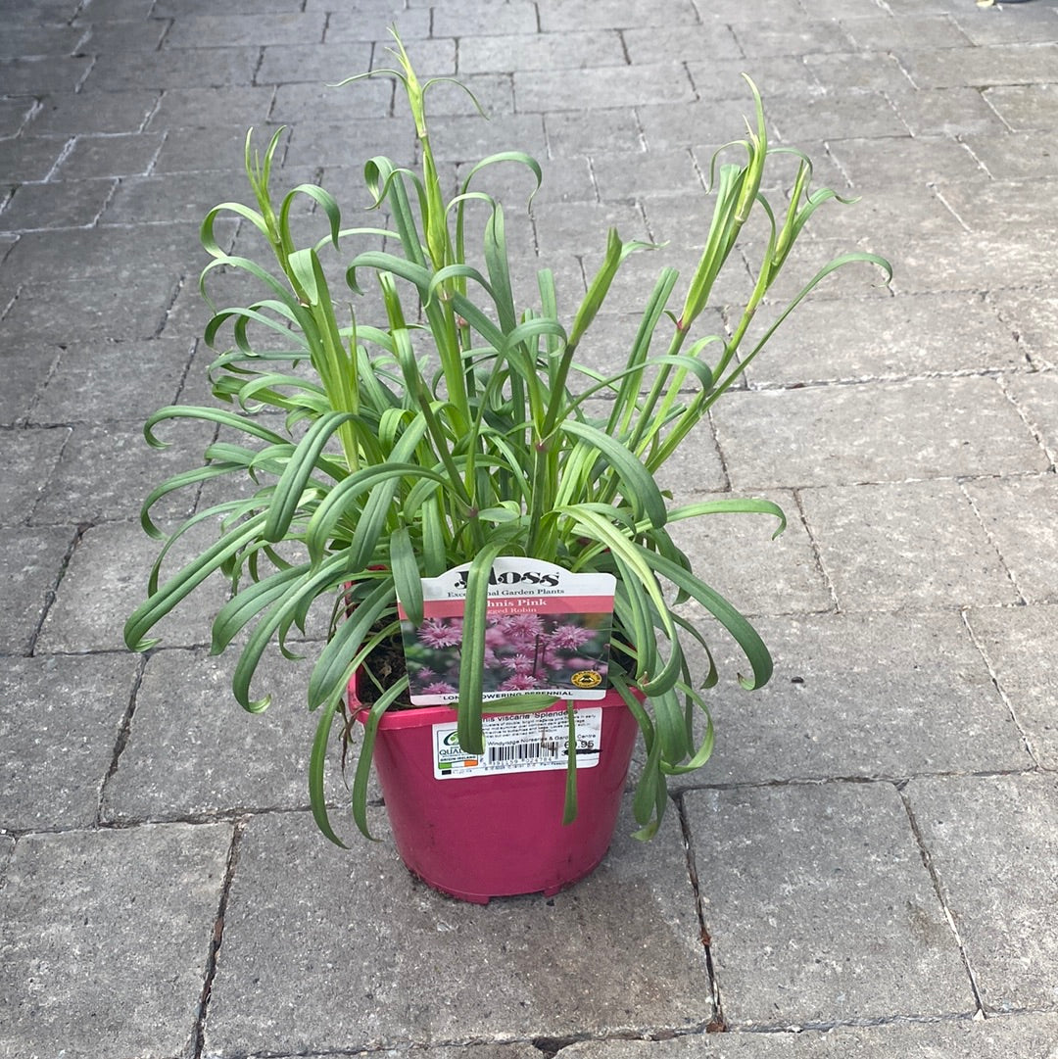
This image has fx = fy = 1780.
Determine the length of the white sticker. (Unit: centimeters)
About 9.4 centimetres.

Wider than 16 centimetres? I mean the potted plant @ x=468, y=497.
Yes.

Can u tell how long the plant tag @ x=516, y=633 is
(Unit: centimeters)
About 10.9 centimetres.

how far is it the plant tag @ x=516, y=633 to the white sticker @ x=520, y=745
(Unit: centimeters)
About 8.6 centimetres.

Ignore everything else; how wide is the pink plastic pot (centimeters)?
About 13.7 centimetres.

How far does the camera sit from the white sticker (centimeters)?
About 99.2 centimetres.

